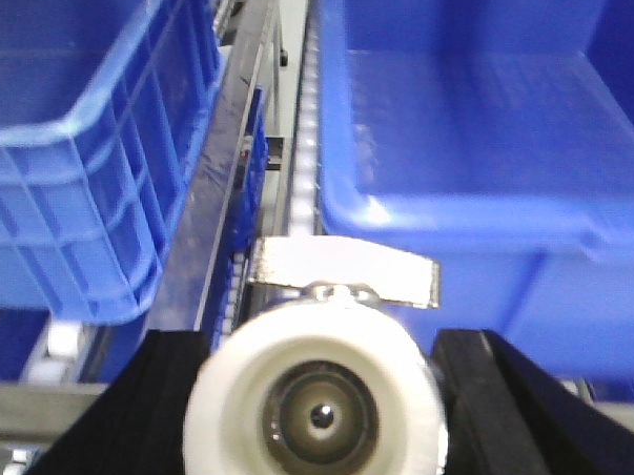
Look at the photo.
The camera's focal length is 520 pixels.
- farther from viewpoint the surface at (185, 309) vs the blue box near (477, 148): The blue box near (477, 148).
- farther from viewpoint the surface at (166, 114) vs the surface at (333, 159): The surface at (166, 114).
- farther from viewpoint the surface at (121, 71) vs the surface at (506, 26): The surface at (506, 26).
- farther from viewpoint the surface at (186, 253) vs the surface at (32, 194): The surface at (186, 253).
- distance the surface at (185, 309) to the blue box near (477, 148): 34.2 cm.
